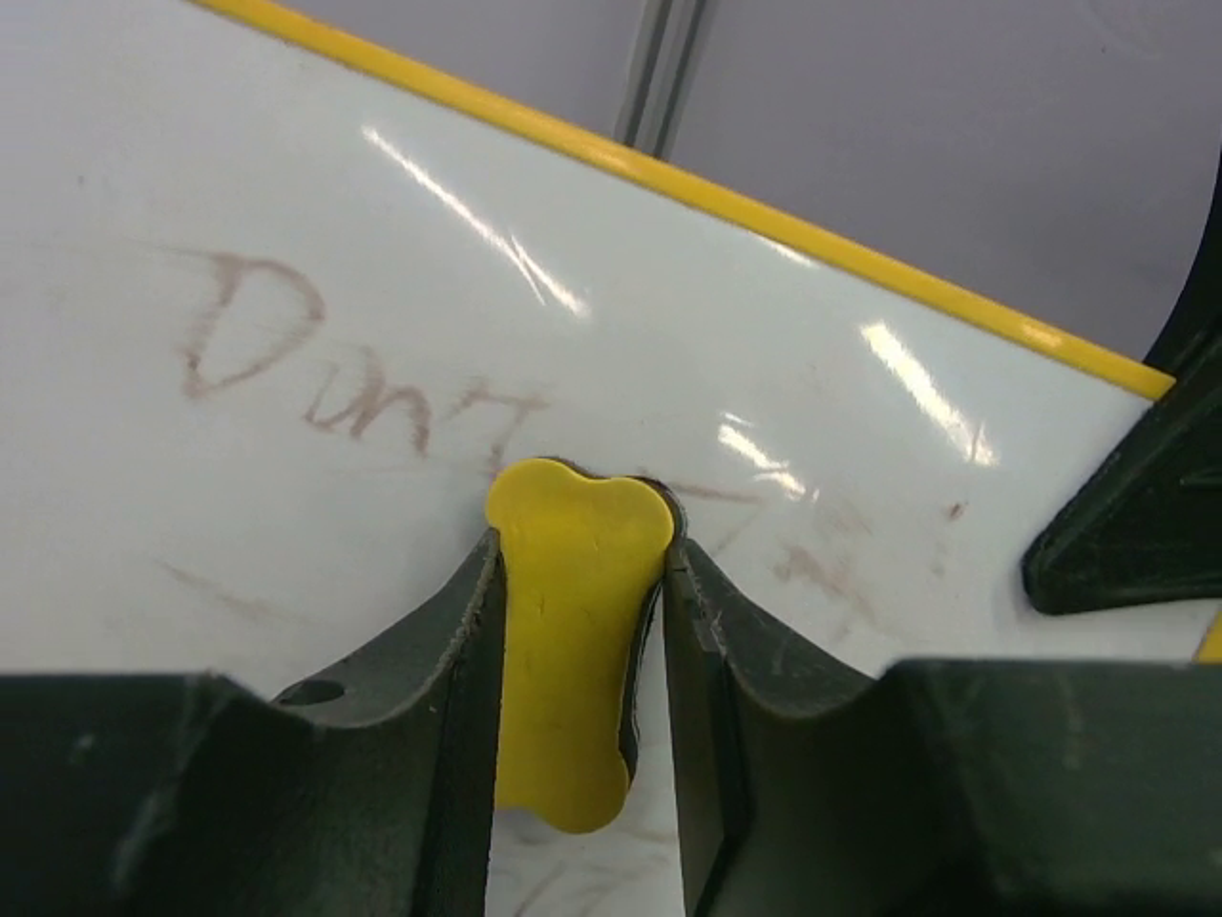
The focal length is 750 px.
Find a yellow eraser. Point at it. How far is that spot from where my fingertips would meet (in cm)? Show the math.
Where the fingertips would meet: at (595, 554), depth ≈ 14.9 cm
Yellow eraser: at (569, 631), depth ≈ 13.8 cm
Forward = object depth - fingertip depth = 13.8 - 14.9 = -1.1 cm
Right of the fingertips ≈ -0.5 cm
Down from the fingertips ≈ 1.3 cm
Total distance = √(forward² + right² + down²) = √((-1.1)² + (-0.5)² + 1.3²) = 1.8 cm
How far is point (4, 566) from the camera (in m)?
0.153
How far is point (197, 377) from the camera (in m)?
0.151
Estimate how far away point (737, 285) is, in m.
0.148
